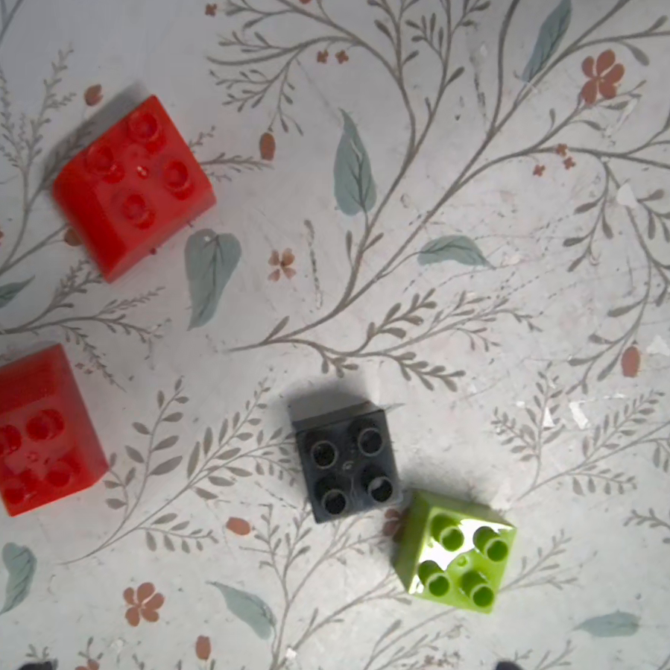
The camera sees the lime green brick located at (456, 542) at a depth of 17.1cm.
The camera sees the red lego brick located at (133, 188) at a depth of 15.7cm.
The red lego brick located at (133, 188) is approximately 4.4cm in width.
